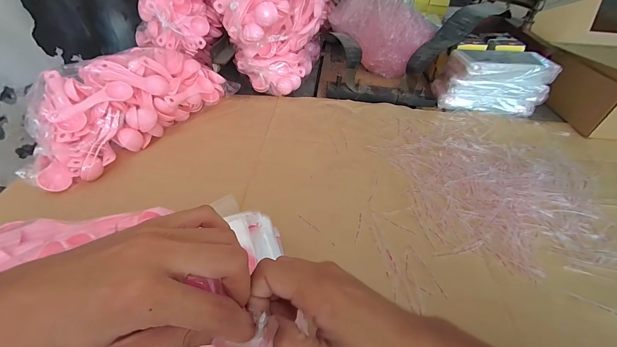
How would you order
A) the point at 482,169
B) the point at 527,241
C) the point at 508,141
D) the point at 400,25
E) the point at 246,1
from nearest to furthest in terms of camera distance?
1. the point at 527,241
2. the point at 482,169
3. the point at 246,1
4. the point at 508,141
5. the point at 400,25

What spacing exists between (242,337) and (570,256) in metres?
0.40

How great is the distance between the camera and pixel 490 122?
542 millimetres

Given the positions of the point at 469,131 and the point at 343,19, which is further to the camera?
the point at 343,19

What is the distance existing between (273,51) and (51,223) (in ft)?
1.50

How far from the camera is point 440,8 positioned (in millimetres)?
878

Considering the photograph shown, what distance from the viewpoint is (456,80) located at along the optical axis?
1.846 feet

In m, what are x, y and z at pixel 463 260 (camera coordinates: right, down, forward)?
(0.179, 0.100, 0.309)

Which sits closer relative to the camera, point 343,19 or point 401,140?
point 401,140

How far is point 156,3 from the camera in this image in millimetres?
502

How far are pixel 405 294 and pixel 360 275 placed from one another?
0.05 meters

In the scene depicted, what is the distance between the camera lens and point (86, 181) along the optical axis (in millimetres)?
387

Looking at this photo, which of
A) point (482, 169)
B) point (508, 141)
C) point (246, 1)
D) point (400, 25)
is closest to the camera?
point (482, 169)

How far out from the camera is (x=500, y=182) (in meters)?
0.39

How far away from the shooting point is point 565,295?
300 mm

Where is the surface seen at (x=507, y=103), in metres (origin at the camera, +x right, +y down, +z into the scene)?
(0.423, -0.149, 0.568)

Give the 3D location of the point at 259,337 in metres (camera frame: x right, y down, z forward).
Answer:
(-0.030, 0.101, 0.165)

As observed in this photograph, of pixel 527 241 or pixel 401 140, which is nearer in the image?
pixel 527 241

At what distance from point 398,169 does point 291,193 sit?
17.6 centimetres

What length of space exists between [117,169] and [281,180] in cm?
25.5

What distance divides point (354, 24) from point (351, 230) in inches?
18.55

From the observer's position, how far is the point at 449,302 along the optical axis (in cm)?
27.9

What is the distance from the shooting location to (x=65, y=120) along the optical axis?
372mm
